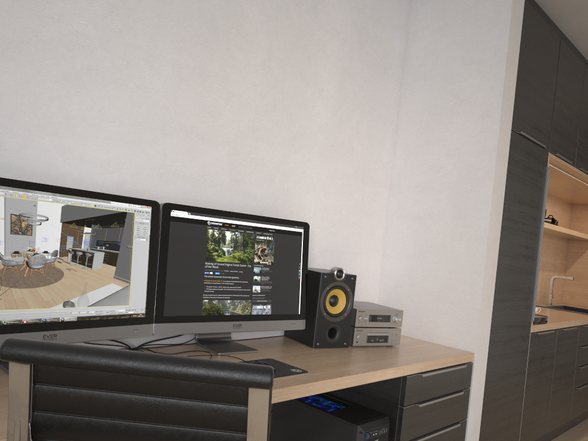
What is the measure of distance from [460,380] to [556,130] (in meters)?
1.72

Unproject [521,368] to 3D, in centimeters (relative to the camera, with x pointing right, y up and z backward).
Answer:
(133, -86, -310)

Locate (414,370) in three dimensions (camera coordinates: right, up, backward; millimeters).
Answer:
(501, -623, -2208)

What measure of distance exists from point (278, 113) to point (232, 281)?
31.5 inches

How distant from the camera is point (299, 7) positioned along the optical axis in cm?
242

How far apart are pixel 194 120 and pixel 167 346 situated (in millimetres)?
866

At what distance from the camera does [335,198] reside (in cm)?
270

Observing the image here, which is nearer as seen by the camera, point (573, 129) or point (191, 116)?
point (191, 116)

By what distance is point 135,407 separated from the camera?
0.95 meters

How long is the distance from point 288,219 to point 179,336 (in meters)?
0.74

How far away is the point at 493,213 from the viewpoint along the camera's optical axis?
105 inches

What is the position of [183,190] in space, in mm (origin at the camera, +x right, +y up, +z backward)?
(-423, 113, -2031)

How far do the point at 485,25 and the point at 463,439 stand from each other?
209cm

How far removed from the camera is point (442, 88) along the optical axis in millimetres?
2888

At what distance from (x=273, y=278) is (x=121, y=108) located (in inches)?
34.8

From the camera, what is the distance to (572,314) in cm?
431

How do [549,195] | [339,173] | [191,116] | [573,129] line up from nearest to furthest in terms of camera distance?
[191,116] < [339,173] < [573,129] < [549,195]

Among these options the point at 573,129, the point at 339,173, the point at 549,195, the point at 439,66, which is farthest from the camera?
the point at 549,195

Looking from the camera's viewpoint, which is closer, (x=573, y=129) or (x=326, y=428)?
(x=326, y=428)

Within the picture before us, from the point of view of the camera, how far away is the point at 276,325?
7.15 ft

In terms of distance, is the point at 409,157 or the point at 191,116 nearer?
the point at 191,116

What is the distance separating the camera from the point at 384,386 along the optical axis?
2.23 metres

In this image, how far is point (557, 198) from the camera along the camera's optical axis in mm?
5132
